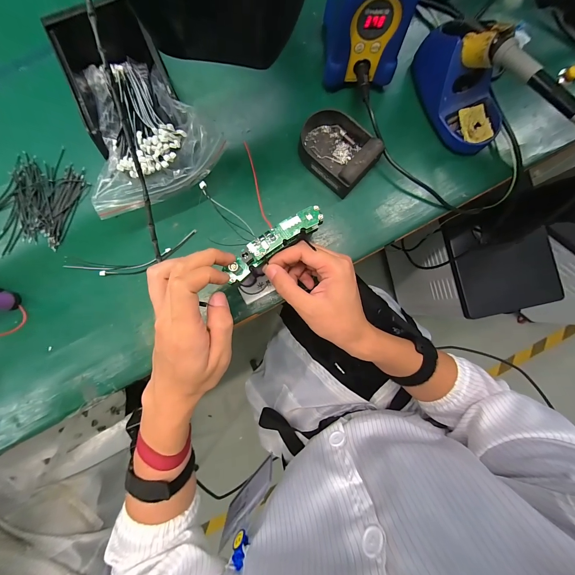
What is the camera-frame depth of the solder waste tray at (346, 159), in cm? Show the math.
Edge pixels: (306, 120), (365, 173)
Physical span across the view ≈ 10.6 cm
Span in pixels = √((365 - 306)² + (173 - 120)²) = 79 px
Focal length ≈ 260 px
Distance = focal length × physical span / span in pixels = 260 × 10.6 / 79 = 34.9 cm
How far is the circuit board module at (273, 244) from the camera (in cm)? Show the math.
Edge pixels: (228, 275), (320, 211)
Physical span across the view ≈ 11.2 cm
Span in pixels = √((320 - 228)² + (275 - 211)²) = 112 px
Distance = focal length × physical span / span in pixels = 260 × 11.2 / 112 = 26.0 cm
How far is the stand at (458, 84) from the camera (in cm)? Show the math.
Edge pixels: (444, 23), (469, 155)
Physical span across the view ≈ 17.0 cm
Span in pixels = √((469 - 444)² + (155 - 23)²) = 134 px
Distance = focal length × physical span / span in pixels = 260 × 17.0 / 134 = 33.0 cm
